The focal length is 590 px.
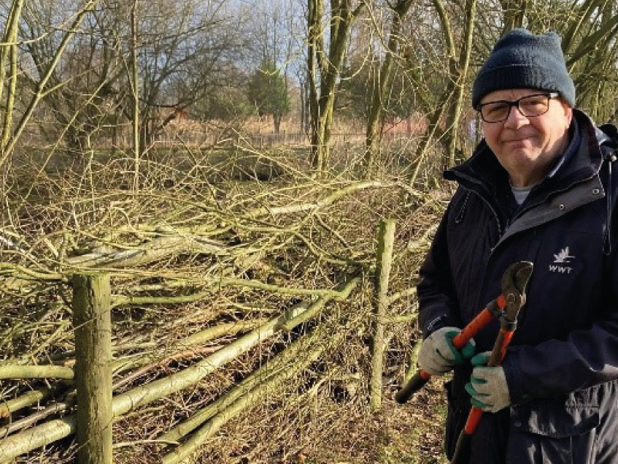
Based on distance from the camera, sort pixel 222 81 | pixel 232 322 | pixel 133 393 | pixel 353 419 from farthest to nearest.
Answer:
1. pixel 222 81
2. pixel 353 419
3. pixel 232 322
4. pixel 133 393

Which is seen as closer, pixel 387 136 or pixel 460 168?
pixel 460 168

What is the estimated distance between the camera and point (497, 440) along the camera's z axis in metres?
1.85

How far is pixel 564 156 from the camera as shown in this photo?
1771 millimetres

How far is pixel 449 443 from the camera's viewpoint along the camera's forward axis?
2115mm

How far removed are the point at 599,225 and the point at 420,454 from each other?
3229 mm

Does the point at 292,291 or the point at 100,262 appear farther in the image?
the point at 292,291

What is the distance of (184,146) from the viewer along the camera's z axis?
3.95m

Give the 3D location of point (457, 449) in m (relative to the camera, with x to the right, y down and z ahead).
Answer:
(0.50, 0.73, 1.99)

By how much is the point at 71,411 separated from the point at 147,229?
118cm

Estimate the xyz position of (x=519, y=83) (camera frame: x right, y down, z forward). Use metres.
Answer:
(0.65, -0.45, 1.81)

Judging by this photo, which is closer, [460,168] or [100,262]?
[460,168]

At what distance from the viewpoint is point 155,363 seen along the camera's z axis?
312 centimetres

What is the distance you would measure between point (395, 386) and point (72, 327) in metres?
3.34

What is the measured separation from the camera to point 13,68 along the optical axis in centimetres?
677

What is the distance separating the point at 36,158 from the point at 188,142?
2929 millimetres

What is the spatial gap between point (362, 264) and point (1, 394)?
284 cm

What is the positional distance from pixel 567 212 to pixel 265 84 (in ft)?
46.7

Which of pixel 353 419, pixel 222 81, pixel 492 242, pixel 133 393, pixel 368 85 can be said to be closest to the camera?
pixel 492 242

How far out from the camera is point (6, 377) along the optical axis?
234cm

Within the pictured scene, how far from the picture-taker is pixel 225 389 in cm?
361

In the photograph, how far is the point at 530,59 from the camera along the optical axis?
5.98 feet

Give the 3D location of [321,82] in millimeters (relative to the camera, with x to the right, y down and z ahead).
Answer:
(196, -2337, 9303)
